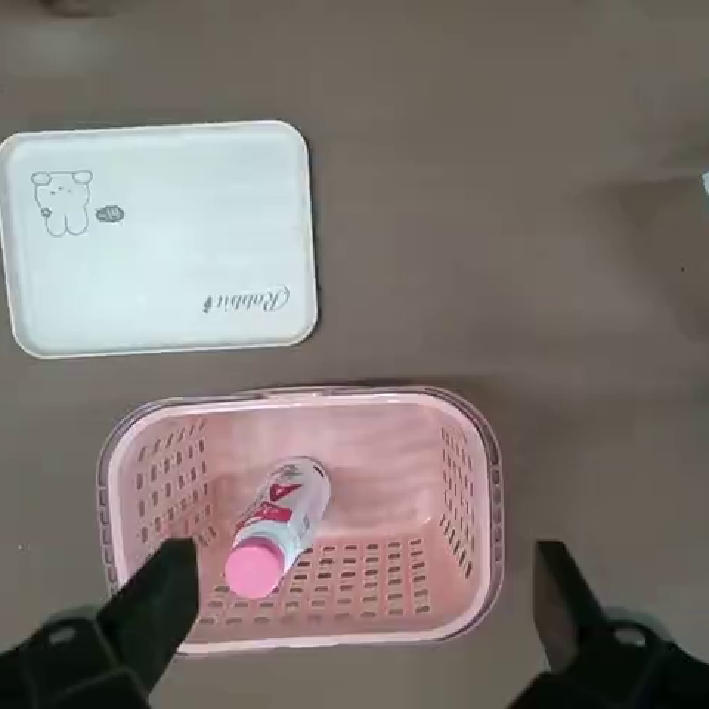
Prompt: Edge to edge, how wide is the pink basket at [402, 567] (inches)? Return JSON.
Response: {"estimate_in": 7.9}

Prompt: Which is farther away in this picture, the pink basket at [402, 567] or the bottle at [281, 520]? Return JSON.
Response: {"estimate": "pink basket"}

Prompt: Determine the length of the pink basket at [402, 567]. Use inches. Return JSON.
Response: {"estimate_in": 11.7}

